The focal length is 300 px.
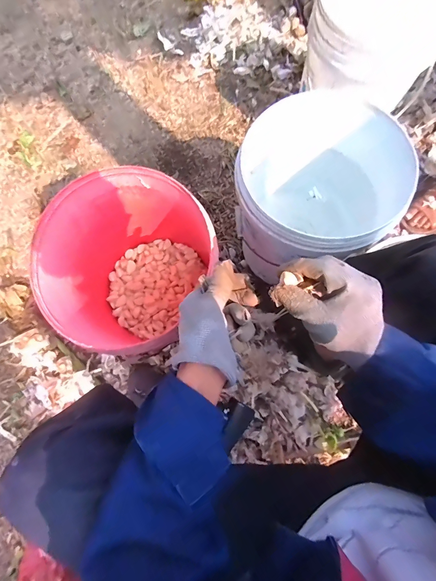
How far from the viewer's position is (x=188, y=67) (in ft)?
3.388

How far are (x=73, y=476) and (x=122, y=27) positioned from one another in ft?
4.534

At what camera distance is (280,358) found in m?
0.738

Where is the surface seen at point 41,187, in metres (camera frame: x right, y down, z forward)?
(-0.544, -0.316, 0.916)

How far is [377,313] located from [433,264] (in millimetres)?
150

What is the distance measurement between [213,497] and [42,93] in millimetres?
1262

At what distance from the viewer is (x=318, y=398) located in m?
0.763

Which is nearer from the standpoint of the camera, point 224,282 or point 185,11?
point 224,282

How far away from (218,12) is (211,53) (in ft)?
0.614

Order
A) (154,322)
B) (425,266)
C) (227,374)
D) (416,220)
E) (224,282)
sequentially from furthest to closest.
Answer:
(416,220)
(154,322)
(425,266)
(224,282)
(227,374)

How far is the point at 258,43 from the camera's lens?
1.033 m

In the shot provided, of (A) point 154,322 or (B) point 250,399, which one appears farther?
(A) point 154,322

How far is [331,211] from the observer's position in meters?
0.742

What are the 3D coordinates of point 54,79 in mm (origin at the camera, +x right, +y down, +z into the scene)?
(-559, -724, 1019)

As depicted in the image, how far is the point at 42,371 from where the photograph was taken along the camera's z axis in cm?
76.3

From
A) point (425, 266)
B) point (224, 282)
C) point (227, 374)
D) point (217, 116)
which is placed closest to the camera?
point (227, 374)

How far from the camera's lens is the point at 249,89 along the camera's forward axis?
3.336ft

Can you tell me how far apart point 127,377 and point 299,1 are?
1399mm

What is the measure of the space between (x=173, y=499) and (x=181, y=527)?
0.080 ft

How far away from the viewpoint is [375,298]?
0.980 ft

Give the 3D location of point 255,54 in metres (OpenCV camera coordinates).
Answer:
(0.130, -0.824, 1.035)

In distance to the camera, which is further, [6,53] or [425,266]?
[6,53]

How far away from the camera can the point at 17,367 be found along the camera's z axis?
31.09 inches
